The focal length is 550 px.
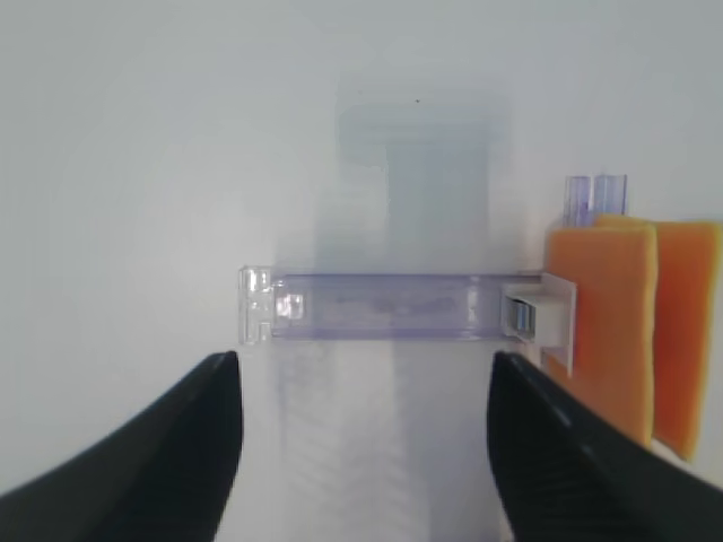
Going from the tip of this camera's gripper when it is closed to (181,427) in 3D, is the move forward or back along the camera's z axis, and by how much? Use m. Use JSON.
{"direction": "back", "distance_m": 0.035}

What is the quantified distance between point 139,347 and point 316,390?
0.091m

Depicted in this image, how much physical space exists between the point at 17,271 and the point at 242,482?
152 millimetres

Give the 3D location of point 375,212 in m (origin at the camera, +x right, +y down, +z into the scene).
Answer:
(0.006, -0.017, 0.279)

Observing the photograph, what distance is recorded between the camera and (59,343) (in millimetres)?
273

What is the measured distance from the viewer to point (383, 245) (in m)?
0.281

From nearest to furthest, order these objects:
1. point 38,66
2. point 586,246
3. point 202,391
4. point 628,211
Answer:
point 202,391
point 586,246
point 38,66
point 628,211

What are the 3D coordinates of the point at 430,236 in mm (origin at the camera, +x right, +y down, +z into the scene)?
(35, -5, 282)

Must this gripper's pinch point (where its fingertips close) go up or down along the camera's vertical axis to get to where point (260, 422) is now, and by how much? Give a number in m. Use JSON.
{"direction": "down", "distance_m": 0.063}

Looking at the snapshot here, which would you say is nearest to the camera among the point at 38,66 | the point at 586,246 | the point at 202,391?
the point at 202,391

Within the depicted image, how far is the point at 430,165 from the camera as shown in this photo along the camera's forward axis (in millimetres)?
278

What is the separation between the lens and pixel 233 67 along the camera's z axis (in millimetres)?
269

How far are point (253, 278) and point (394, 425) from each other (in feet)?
0.349

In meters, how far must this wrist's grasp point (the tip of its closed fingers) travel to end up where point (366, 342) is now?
0.166

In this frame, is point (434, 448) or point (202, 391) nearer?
point (202, 391)

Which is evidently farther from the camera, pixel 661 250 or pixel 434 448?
pixel 434 448

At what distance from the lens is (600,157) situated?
28.3 cm

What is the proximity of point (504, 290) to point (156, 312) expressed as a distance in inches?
6.91

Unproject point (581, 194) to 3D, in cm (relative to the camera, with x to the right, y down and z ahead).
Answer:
(11.1, -2.6, 28.4)

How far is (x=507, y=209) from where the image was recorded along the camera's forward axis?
28.3 cm

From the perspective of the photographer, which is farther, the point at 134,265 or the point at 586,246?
the point at 134,265

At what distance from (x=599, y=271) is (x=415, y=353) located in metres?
0.104

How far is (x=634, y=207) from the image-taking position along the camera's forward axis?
287mm

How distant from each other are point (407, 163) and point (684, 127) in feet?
0.468

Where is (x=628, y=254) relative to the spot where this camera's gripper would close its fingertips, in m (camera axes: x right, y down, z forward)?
(0.095, -0.025, 0.080)

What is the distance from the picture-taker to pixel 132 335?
10.86 inches

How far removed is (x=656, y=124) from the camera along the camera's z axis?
28.3cm
